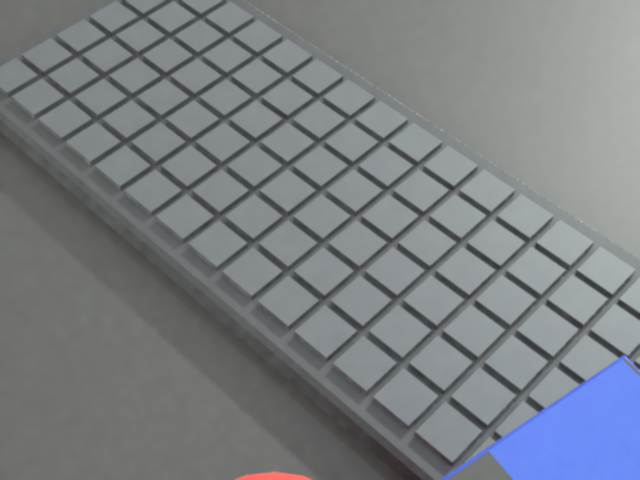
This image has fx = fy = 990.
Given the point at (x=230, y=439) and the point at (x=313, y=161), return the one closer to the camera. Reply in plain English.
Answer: In the depth comparison of the point at (x=230, y=439) and the point at (x=313, y=161), the closer one is the point at (x=230, y=439).
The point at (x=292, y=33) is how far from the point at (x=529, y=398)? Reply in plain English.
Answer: Taking depth into account, the point at (x=529, y=398) and the point at (x=292, y=33) are 21.0 cm apart.
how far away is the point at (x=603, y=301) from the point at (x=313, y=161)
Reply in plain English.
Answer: The real-world distance between the point at (x=313, y=161) and the point at (x=603, y=301) is approximately 12.8 cm.
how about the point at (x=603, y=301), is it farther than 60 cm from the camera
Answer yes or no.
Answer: No
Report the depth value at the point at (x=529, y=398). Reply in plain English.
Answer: From where the picture was taken, the point at (x=529, y=398) is about 34.3 cm away.
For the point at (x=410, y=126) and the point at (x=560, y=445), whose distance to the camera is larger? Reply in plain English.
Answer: Given the point at (x=410, y=126) and the point at (x=560, y=445), the farther one from the lens is the point at (x=410, y=126).
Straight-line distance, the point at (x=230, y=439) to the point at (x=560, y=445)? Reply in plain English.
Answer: A string stretched from the point at (x=230, y=439) to the point at (x=560, y=445) would measure 19.6 cm.
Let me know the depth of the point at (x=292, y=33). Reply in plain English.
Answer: The distance from the camera to the point at (x=292, y=33) comes out to 46.1 cm.
